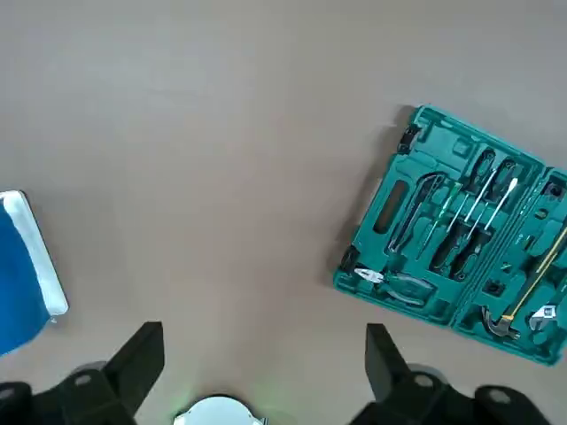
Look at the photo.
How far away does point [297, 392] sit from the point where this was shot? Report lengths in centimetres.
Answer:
Somewhere near 73.5 cm.
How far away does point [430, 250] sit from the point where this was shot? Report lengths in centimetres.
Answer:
Somewhere near 63.0 cm.
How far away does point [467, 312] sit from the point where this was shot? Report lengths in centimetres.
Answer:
Somewhere near 67.0 cm.
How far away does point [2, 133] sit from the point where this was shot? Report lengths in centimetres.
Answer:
Somewhere near 56.1 cm.
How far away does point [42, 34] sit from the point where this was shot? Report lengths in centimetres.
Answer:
Somewhere near 52.5 cm.
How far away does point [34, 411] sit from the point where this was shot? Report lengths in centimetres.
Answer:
Somewhere near 9.2 cm.
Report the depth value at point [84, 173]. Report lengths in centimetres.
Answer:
Point [84, 173] sits about 58.6 cm away.
